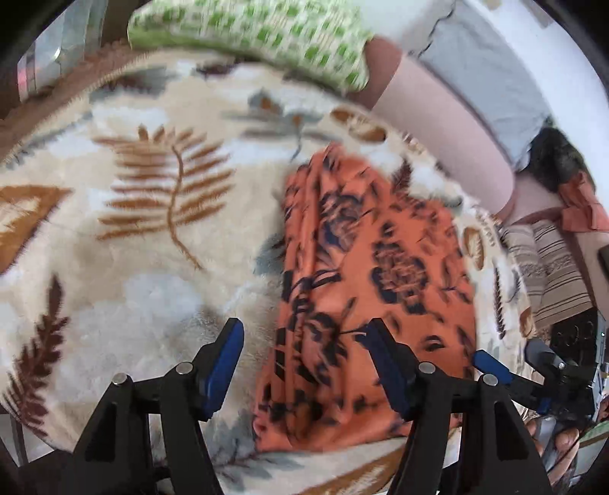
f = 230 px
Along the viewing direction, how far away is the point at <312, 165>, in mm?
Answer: roughly 202 mm
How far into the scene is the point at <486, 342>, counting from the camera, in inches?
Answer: roughly 12.1 in
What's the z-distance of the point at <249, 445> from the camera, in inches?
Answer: roughly 4.5 in
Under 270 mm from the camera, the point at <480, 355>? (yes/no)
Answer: yes
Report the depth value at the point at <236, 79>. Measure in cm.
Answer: roughly 27.4 cm
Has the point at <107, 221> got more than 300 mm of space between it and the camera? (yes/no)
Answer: no
